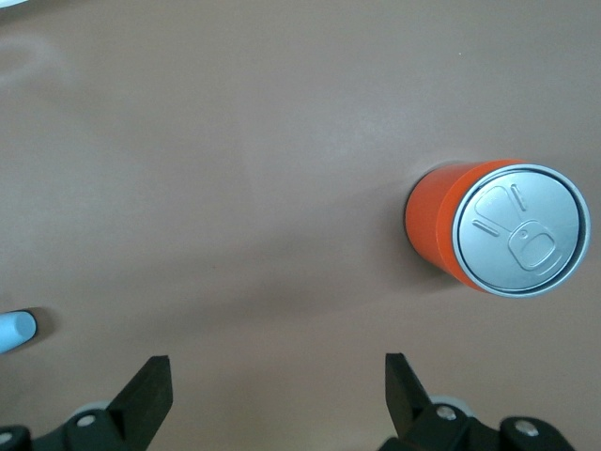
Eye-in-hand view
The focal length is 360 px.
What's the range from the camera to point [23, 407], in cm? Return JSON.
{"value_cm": 72.4}
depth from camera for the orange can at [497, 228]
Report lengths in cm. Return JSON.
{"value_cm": 44.5}
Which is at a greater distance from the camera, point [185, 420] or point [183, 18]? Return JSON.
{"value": "point [185, 420]"}
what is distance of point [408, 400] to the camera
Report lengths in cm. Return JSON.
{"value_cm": 11.7}
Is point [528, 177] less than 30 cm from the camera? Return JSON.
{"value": false}
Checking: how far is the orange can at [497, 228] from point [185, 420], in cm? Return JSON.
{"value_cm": 66.2}
